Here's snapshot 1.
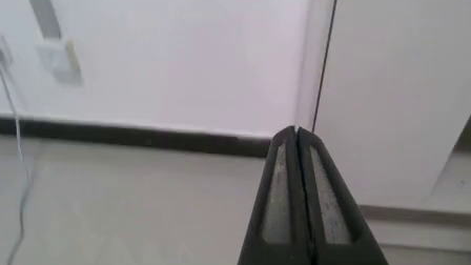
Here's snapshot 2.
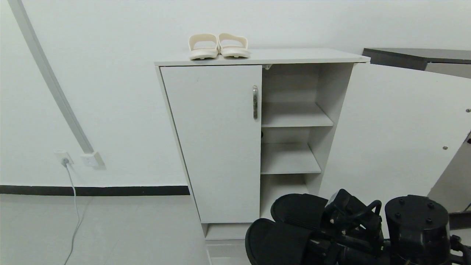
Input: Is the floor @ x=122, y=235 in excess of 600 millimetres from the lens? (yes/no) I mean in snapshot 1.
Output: yes
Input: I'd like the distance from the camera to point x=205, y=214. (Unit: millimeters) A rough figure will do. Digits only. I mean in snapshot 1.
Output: 873
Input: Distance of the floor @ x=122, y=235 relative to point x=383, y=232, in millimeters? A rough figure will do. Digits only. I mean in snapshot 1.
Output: 641
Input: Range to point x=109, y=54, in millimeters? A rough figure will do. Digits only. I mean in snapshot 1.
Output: 902
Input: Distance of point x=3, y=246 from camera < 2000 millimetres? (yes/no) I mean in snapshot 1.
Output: yes
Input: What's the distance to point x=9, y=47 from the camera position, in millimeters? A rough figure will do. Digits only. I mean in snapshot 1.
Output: 930
